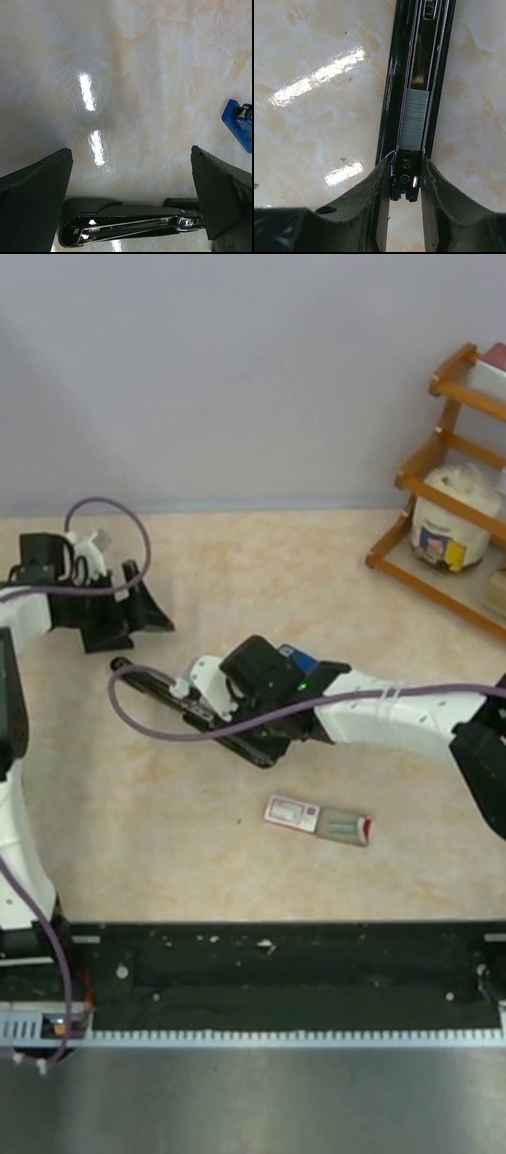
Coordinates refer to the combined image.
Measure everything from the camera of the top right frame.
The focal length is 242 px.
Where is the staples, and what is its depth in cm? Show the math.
Pixel: (414, 120)
Opposite edges: (409, 149), (417, 90)
Span in pixels = √((417 − 409)² + (149 − 90)²) = 60 px
Actual span ≈ 3.6 cm
Depth = focal length × actual span ÷ span in pixels = 242 × 3.6 ÷ 60 = 14.5 cm
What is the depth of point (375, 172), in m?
0.11
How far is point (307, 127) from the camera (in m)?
0.15
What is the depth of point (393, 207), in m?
0.18
